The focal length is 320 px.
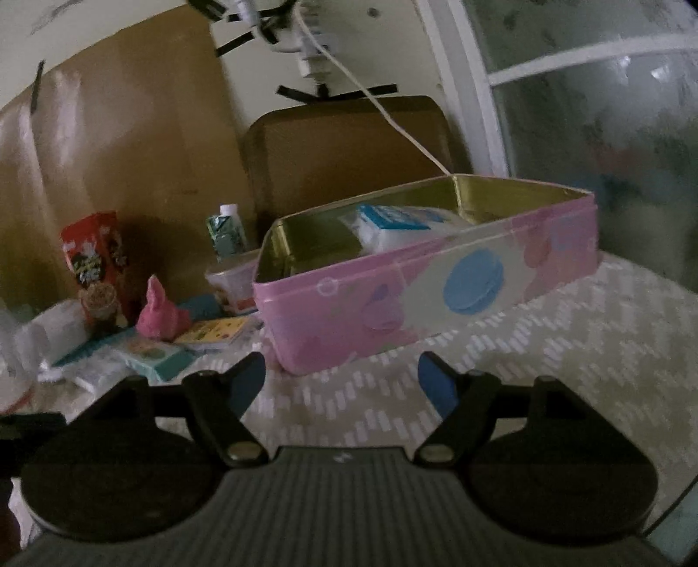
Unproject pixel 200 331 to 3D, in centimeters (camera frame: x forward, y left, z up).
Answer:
(29.3, 13.6, -5.0)

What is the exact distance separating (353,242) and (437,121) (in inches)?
10.30

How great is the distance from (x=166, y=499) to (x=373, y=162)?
517 millimetres

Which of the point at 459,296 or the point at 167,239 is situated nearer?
the point at 459,296

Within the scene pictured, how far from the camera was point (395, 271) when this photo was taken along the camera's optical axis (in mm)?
191

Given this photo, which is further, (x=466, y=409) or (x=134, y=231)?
(x=134, y=231)

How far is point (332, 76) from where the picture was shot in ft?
1.588

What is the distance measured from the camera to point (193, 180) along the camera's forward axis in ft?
1.576

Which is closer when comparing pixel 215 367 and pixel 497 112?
pixel 215 367

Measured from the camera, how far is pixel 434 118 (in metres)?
0.492

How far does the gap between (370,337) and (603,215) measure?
40.5cm

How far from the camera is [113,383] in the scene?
24.0 centimetres

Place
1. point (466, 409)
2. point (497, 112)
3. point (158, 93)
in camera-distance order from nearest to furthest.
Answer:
point (466, 409) → point (158, 93) → point (497, 112)

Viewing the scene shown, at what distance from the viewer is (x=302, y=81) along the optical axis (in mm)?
478

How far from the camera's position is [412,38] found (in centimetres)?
48.9

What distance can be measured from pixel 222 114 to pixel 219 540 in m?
0.557

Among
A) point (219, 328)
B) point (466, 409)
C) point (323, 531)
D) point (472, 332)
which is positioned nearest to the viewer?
point (323, 531)

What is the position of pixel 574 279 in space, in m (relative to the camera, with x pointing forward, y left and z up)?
(0.217, -0.194, 0.000)

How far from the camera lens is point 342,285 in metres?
0.190

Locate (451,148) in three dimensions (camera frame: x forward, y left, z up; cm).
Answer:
(50.7, -19.2, 22.9)

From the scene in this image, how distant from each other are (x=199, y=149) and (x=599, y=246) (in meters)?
0.651

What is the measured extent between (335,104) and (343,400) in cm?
46.9

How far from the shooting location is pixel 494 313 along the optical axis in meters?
0.212
